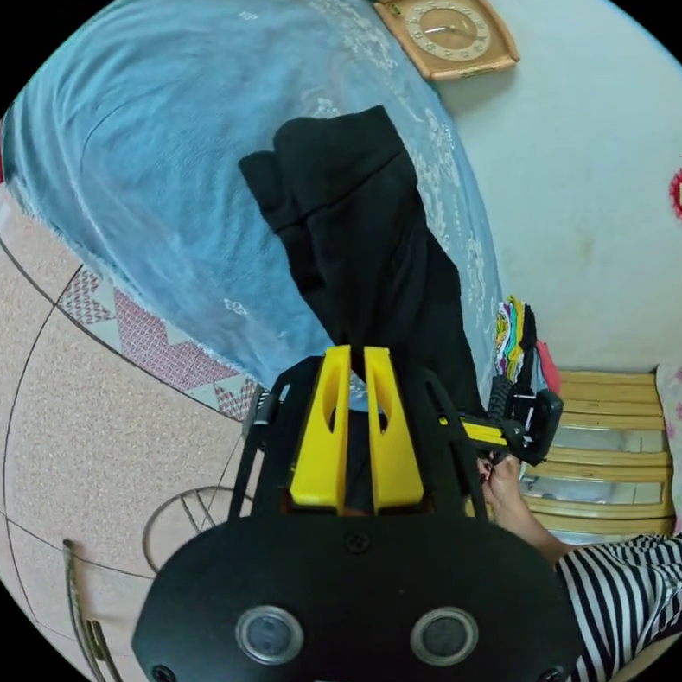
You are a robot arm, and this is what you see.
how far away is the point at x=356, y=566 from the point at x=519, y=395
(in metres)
1.412
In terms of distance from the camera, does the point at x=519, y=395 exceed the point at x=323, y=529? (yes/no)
Yes
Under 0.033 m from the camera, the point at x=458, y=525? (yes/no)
No
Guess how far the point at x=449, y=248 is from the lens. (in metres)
0.546
